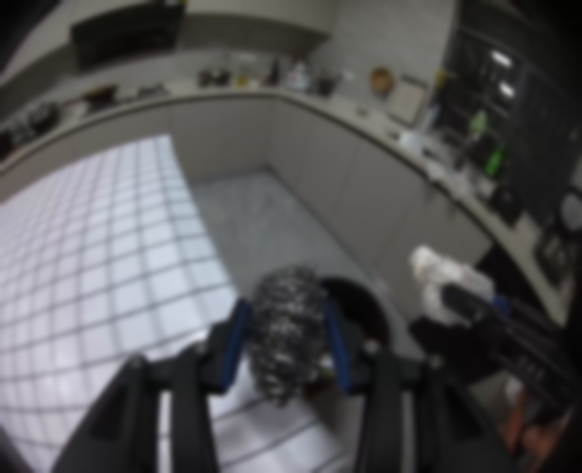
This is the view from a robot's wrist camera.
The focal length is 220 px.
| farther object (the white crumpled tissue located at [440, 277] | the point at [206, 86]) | The point at [206, 86]. |
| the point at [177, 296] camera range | 19.8 cm. |
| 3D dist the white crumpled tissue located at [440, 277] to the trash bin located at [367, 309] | 39.1 cm. |
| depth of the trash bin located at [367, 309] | 49.5 cm. |
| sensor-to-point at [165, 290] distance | 19.9 cm. |
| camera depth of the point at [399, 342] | 108.9 cm. |
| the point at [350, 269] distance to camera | 142.4 cm. |
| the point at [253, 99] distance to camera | 143.8 cm. |
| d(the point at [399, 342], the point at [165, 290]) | 129.8 cm. |
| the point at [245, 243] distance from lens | 142.4 cm. |
